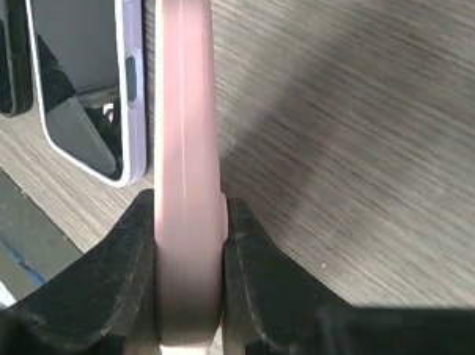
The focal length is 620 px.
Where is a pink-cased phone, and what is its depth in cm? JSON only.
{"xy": [192, 228], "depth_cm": 10.8}
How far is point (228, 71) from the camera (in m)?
0.220
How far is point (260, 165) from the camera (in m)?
0.222
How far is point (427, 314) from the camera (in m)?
0.033
